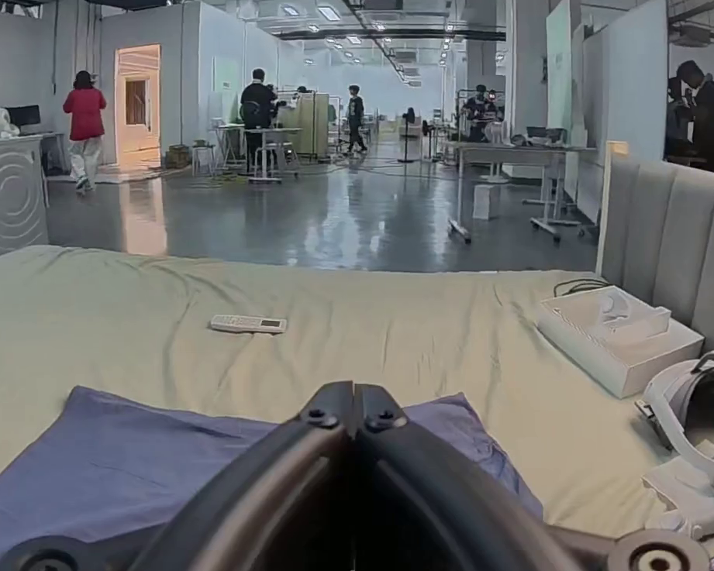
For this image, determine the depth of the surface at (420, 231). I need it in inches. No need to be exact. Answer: 144 inches
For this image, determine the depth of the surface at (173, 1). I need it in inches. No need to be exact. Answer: 246 inches
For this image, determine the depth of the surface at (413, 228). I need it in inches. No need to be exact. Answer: 146 inches
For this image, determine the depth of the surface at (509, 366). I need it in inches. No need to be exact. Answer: 30 inches
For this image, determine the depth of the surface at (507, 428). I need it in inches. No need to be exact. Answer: 24 inches
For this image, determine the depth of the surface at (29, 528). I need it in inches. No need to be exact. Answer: 15 inches
